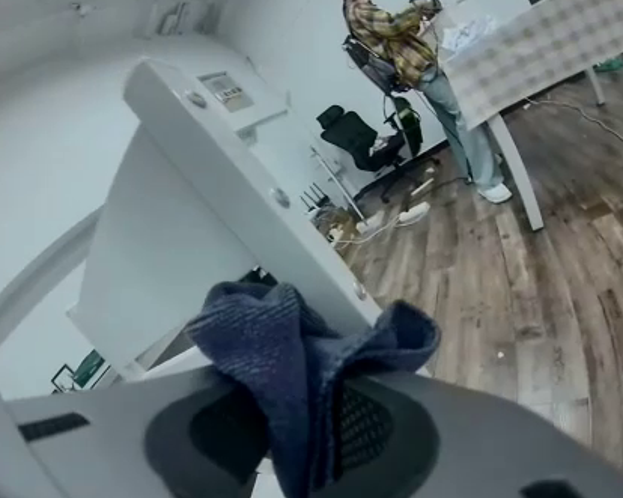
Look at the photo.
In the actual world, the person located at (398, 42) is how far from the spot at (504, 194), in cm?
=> About 95.2 cm.
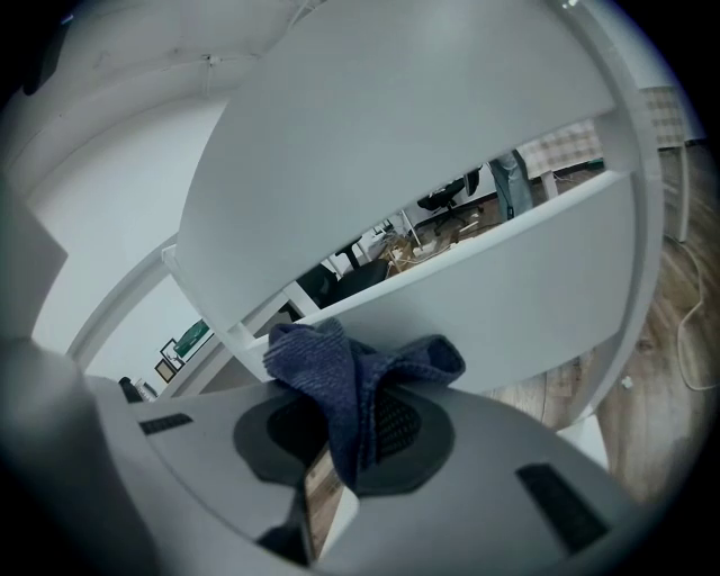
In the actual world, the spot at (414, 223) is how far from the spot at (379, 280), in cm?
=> About 204.9 cm.
